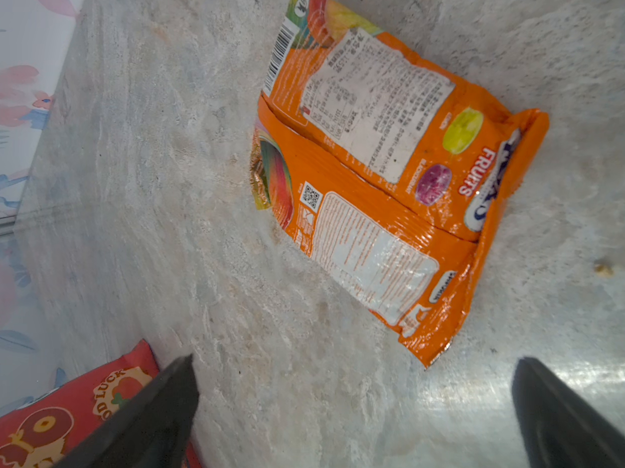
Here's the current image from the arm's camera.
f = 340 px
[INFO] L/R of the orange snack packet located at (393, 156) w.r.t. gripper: Right.
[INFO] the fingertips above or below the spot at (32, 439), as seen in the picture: Above.
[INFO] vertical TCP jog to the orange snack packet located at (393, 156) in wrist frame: 33 mm up.
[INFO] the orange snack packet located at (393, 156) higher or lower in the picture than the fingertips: Higher.
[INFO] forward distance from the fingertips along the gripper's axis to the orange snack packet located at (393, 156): 71 mm.
